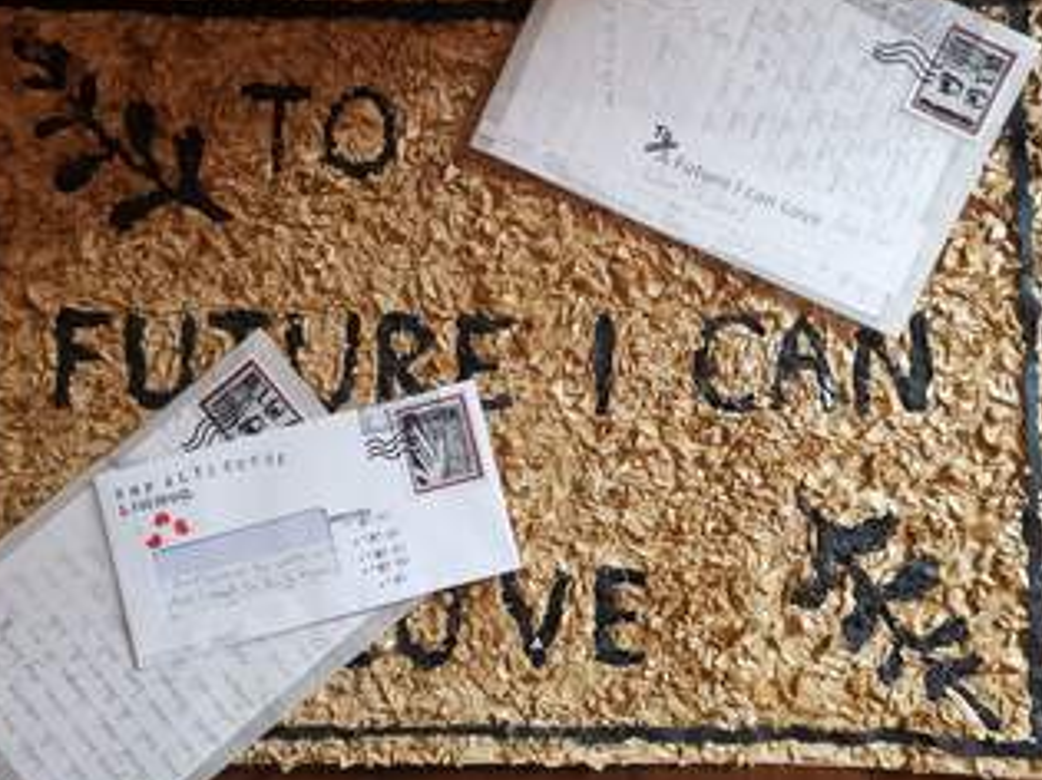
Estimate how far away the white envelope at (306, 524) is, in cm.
60.0
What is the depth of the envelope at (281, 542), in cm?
60.0
